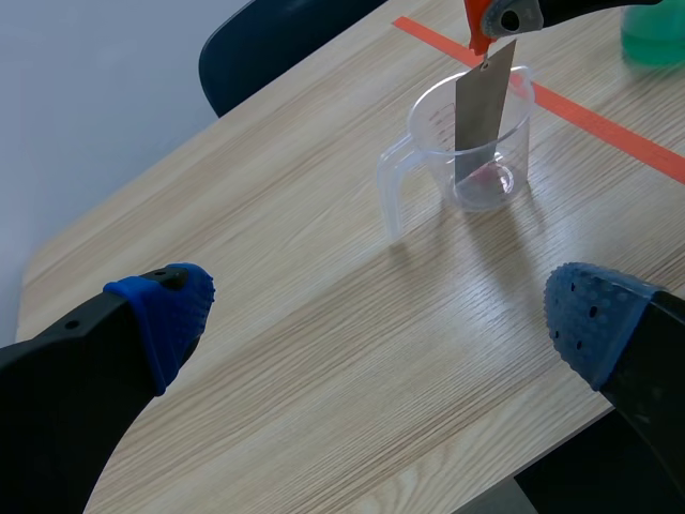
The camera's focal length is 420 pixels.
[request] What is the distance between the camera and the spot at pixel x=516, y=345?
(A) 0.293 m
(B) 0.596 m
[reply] A
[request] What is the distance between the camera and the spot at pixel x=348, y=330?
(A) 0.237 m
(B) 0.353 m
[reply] B
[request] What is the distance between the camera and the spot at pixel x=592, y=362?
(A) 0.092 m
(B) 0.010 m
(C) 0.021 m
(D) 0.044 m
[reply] A
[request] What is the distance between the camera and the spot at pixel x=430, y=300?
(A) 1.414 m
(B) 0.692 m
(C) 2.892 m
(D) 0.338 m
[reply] D
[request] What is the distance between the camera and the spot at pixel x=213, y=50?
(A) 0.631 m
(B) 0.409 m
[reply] A
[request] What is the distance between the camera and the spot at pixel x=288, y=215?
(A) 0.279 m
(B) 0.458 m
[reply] B
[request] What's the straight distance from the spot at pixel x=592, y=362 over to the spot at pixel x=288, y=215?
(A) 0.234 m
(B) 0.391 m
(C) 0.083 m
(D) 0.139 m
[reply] B
